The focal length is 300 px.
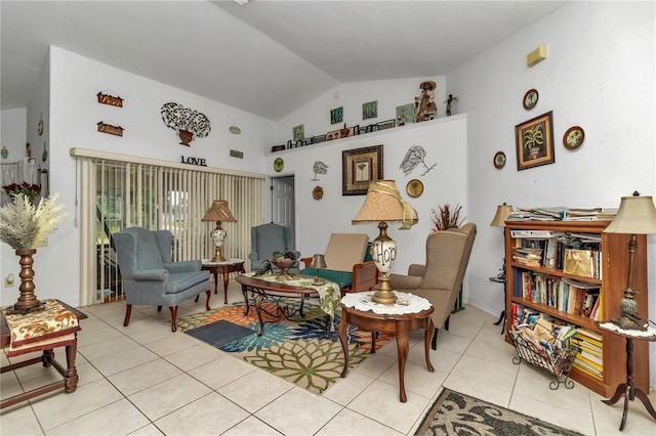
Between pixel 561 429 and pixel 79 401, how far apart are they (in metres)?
2.92

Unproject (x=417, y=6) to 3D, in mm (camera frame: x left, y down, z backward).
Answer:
(-924, -2180, -3076)

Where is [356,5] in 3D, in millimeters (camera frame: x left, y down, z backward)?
(-302, -2277, -3197)

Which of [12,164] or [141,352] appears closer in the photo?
[141,352]

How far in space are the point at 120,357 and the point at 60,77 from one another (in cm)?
363

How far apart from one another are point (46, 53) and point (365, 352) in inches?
209

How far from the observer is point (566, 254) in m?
2.29

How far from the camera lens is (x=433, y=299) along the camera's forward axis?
2.64 metres

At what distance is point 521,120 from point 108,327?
16.4 ft

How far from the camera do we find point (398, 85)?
16.3 feet

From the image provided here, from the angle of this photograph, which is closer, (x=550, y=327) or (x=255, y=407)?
(x=255, y=407)

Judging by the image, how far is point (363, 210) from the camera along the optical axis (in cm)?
215

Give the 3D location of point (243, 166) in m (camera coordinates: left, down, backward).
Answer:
(1.71, -1.05, -6.05)

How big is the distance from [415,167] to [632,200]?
2859 millimetres

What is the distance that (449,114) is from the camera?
4320 millimetres

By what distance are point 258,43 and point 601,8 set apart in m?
3.76

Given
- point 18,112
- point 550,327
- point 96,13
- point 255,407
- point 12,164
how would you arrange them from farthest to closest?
1. point 18,112
2. point 12,164
3. point 96,13
4. point 550,327
5. point 255,407

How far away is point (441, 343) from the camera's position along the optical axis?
2822 mm

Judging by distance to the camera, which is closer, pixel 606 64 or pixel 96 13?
pixel 606 64

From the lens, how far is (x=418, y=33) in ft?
11.6

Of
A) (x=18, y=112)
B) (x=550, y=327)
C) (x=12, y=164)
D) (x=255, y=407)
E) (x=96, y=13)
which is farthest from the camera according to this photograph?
(x=18, y=112)

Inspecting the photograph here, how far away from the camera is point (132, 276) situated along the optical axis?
3.14 m

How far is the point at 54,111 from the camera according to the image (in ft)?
12.4
